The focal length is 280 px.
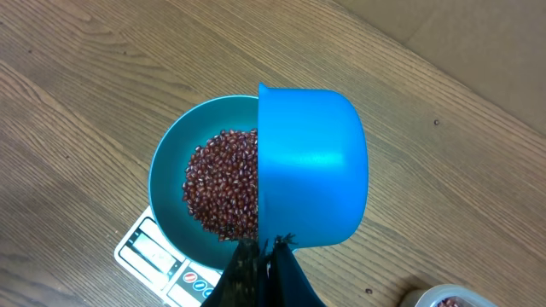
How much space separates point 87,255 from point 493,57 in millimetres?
575

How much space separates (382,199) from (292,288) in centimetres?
34.1

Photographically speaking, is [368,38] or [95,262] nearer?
[95,262]

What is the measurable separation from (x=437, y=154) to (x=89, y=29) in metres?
0.530

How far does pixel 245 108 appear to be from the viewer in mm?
292

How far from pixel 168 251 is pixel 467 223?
0.385 meters

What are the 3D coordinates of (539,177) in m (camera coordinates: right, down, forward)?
(0.384, 0.037, 0.392)

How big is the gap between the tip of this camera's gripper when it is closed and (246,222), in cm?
21.1

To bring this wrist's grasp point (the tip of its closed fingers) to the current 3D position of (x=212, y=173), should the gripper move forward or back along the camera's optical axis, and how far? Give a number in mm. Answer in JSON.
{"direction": "forward", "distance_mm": 211}

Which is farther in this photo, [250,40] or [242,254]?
[250,40]

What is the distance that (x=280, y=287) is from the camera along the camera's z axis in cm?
6.3

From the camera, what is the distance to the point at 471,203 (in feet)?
1.231

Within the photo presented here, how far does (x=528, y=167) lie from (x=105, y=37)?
2.091ft

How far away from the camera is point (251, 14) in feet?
1.385

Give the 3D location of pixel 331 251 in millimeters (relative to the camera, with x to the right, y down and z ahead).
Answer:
(76, 126, 347)

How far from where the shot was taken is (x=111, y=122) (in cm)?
36.7

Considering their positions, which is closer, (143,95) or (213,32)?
(143,95)

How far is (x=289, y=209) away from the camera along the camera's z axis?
9.8 centimetres

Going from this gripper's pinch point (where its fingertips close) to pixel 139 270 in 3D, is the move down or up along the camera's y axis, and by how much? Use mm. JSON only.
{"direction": "down", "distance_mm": 100}

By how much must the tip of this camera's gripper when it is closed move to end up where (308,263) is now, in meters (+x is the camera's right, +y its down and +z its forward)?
(0.047, 0.103, 0.247)

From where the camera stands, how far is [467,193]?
14.90 inches

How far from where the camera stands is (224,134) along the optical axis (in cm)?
31.8

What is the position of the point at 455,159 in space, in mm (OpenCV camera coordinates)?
(263, 10, 389)

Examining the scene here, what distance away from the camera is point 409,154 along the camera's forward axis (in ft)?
1.265

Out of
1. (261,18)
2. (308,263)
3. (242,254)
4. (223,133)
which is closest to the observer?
(242,254)

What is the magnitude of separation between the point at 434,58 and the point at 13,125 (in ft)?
1.961

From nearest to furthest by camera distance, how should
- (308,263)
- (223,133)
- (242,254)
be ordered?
(242,254)
(223,133)
(308,263)
